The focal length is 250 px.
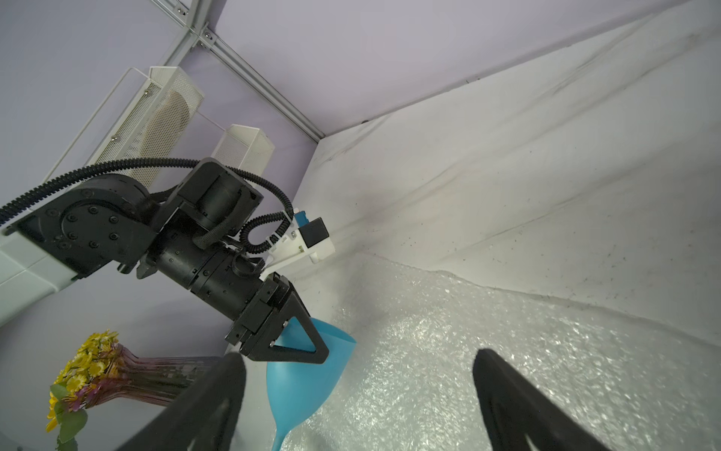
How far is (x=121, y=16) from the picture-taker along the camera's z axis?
52.6cm

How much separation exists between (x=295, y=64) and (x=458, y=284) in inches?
23.05

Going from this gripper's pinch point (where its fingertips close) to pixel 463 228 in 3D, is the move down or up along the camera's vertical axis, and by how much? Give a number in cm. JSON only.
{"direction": "up", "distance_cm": 4.2}

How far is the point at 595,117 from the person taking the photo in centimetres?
27.7

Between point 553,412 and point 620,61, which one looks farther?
point 620,61

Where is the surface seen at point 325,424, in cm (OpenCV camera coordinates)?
(-4.1, 26.0, 34.7)

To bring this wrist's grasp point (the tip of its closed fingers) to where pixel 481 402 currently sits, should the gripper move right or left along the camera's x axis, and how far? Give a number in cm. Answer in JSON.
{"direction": "right", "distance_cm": 4.5}

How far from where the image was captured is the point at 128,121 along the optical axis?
1.732ft

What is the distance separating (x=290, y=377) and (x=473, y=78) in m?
0.528

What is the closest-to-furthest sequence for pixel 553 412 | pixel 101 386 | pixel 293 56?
pixel 553 412 < pixel 101 386 < pixel 293 56

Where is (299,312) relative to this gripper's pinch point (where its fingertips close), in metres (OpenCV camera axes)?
(-0.059, 0.037, 0.164)

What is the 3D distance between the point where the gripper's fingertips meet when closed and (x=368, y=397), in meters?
0.275

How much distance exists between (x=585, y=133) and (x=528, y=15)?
0.649 feet

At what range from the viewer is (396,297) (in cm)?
35.6

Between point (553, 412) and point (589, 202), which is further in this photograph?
point (589, 202)

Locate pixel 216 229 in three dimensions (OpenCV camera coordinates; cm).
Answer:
(-13.4, 0.7, 24.4)

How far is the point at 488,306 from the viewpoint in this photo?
0.271 metres

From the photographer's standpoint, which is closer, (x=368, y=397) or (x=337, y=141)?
(x=368, y=397)

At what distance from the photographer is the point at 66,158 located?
0.479 meters

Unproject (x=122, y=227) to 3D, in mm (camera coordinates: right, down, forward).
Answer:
(-202, 6, 218)

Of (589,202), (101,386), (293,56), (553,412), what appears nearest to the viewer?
(553,412)

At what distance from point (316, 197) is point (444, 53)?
40.2 centimetres

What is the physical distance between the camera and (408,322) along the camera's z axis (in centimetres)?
32.8

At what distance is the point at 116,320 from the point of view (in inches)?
21.03

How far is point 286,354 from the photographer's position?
10.17 inches

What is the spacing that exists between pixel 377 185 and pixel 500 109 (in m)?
0.230

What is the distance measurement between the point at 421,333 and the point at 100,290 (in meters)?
0.641
